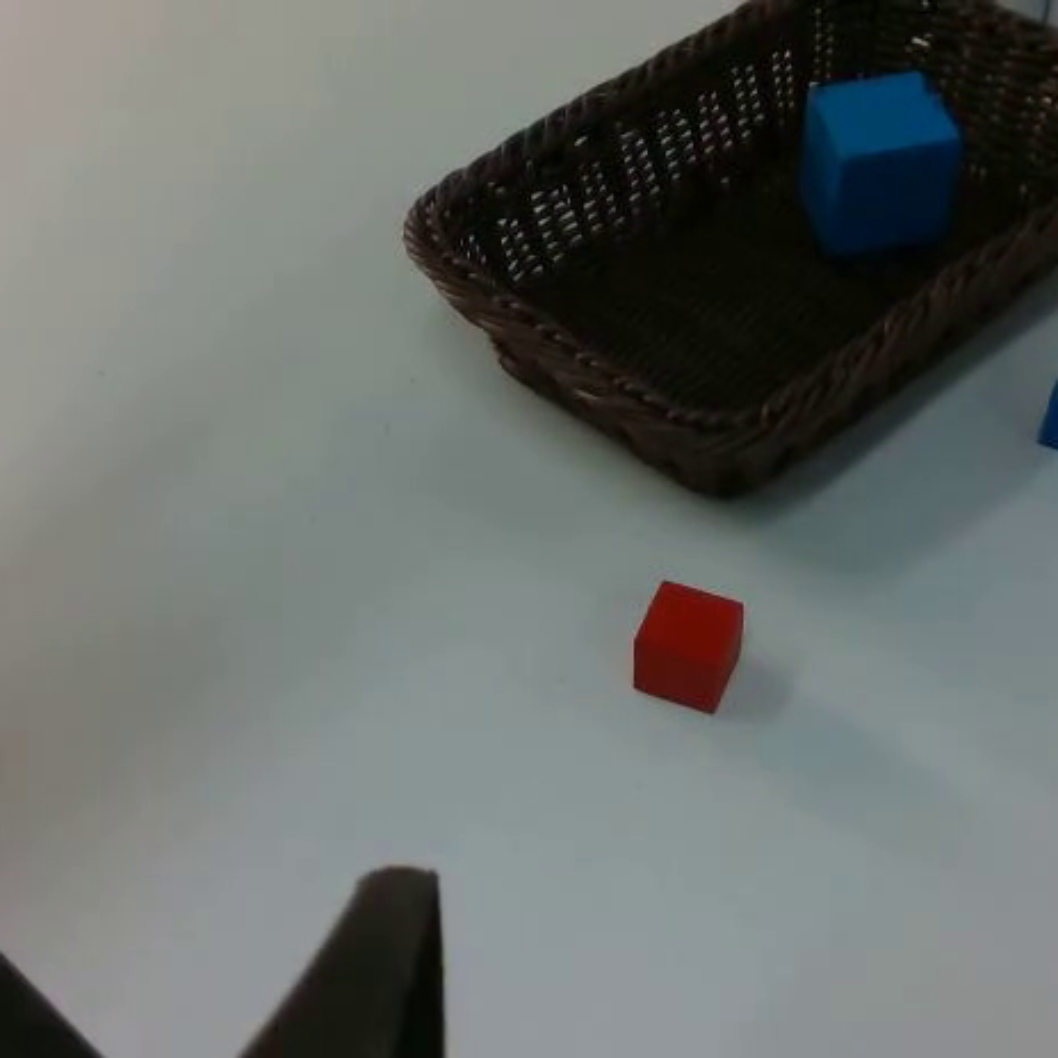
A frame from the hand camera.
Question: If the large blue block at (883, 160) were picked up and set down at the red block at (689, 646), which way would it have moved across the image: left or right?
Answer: left

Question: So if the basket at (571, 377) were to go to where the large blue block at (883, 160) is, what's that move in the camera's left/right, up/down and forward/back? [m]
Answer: 0.128 metres to the right, 0.095 metres up and 0.058 metres forward

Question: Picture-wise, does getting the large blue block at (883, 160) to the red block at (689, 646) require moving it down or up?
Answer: down

